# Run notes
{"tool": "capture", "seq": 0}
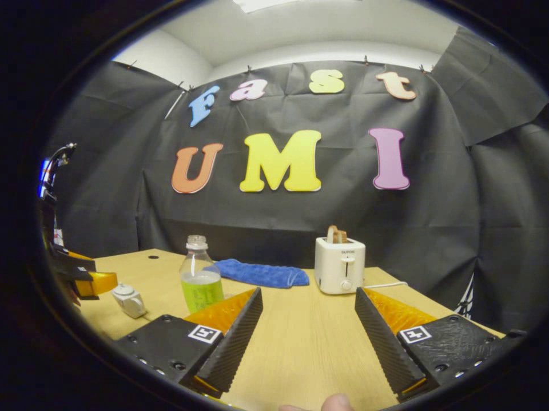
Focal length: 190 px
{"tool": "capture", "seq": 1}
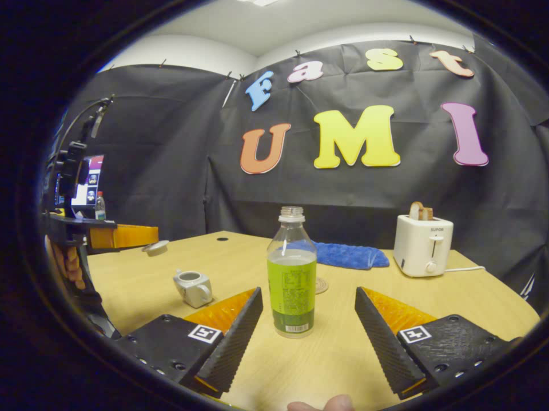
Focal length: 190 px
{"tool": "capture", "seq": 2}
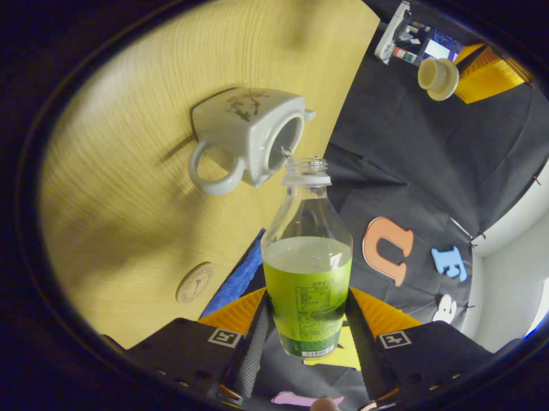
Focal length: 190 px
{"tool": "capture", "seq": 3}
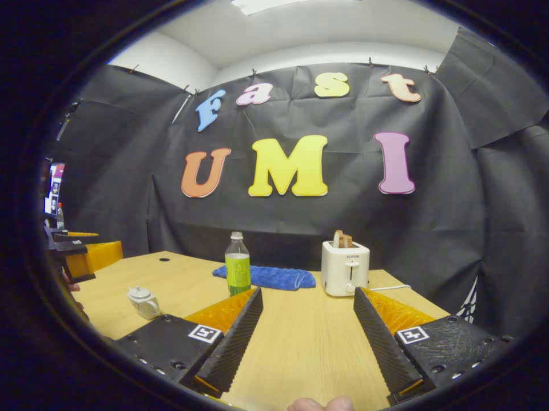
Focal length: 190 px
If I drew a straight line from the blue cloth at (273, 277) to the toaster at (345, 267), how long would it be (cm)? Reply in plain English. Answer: They're about 28.2 cm apart.
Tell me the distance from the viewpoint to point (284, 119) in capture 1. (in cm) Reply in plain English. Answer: Estimated at 89.2 cm.
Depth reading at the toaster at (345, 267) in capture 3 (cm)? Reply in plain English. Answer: The depth is 44.3 cm.
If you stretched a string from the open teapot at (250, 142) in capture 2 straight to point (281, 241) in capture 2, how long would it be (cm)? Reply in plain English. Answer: I get 6.5 cm.
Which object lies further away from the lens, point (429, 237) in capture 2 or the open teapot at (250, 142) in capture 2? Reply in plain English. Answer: Point (429, 237) in capture 2, I'd say.
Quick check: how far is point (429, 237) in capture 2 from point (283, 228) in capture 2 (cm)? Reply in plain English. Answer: About 111.5 cm.
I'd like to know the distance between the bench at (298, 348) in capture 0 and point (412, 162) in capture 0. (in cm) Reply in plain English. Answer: Somewhere around 78.9 cm.
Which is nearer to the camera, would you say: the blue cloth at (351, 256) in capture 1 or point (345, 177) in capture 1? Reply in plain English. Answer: That's the blue cloth at (351, 256) in capture 1.
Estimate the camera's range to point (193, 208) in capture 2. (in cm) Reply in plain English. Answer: Maybe 20.3 cm.
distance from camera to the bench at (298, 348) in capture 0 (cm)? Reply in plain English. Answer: It's about 21.8 cm away.
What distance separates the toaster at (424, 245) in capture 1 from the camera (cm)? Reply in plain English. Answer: It's roughly 31.5 cm from the lens.
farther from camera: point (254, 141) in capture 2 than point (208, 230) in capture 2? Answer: No
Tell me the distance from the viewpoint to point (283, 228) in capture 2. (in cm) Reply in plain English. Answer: About 10.6 cm from the camera.
